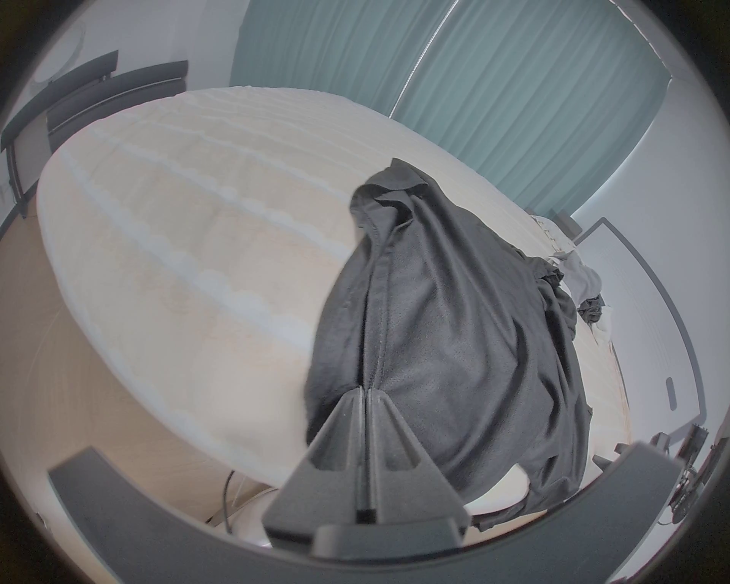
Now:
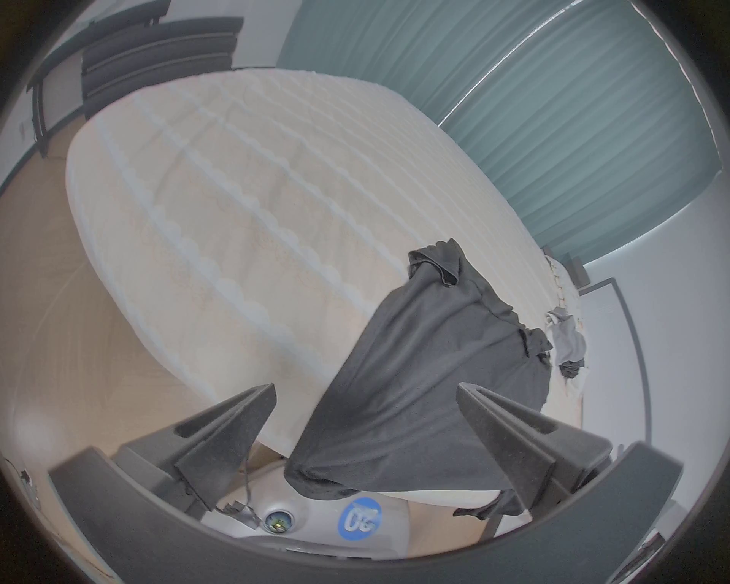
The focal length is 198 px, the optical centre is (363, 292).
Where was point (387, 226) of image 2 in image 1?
[306, 159]
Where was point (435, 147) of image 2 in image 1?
[380, 125]
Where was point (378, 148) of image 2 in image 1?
[307, 121]
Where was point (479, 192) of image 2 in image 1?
[436, 157]
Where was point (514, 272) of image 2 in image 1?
[494, 215]
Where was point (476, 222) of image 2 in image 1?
[433, 171]
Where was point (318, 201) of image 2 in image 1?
[227, 149]
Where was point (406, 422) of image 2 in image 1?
[333, 359]
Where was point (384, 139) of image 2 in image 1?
[316, 117]
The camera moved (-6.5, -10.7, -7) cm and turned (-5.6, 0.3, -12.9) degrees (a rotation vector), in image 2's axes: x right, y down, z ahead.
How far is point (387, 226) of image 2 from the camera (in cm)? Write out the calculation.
In image 1: (306, 159)
Lens distortion: too large to triangulate
Estimated depth: about 26.7 cm
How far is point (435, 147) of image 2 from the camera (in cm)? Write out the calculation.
In image 1: (380, 125)
Lens distortion: too large to triangulate
Estimated depth: about 60.7 cm
